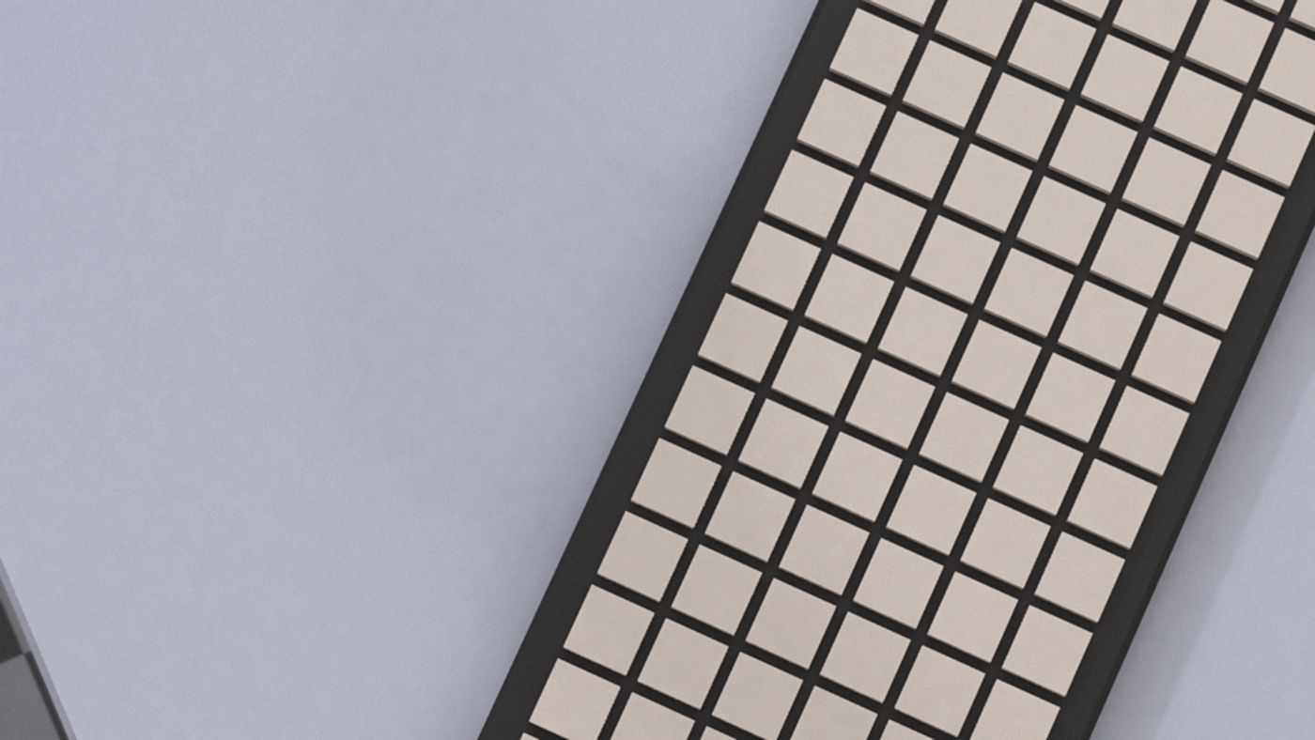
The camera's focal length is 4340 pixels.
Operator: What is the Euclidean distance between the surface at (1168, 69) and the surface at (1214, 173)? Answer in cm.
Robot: 2.7
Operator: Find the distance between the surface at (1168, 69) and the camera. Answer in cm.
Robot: 103.6
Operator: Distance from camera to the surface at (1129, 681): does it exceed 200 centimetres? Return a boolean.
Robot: False
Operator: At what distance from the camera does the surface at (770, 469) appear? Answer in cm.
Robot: 101.7
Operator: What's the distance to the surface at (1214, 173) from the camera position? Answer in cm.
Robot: 103.2
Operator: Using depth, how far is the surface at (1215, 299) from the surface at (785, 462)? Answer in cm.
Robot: 10.9
